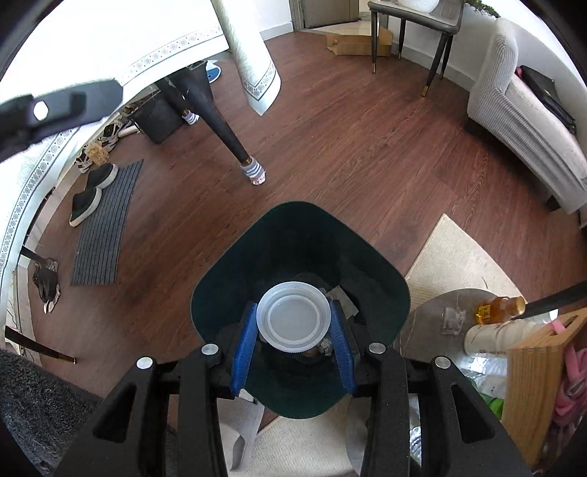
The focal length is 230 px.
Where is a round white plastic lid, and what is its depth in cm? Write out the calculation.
Position in the image: (292, 319)
Opposite edges: (292, 281), (295, 353)
Size in pixels = sqrt((295 - 292)^2 + (353 - 281)^2) = 72 px
Actual size ≈ 4.0 cm
Depth = focal length * actual size / size in pixels = 230 * 4.0 / 72 = 12.8 cm
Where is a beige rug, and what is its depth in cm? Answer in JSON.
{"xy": [459, 257], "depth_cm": 50.3}
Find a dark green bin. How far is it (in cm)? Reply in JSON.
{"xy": [228, 279], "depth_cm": 31.4}
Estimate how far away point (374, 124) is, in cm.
70.7
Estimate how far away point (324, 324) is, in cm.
11.9
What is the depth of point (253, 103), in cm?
34.1
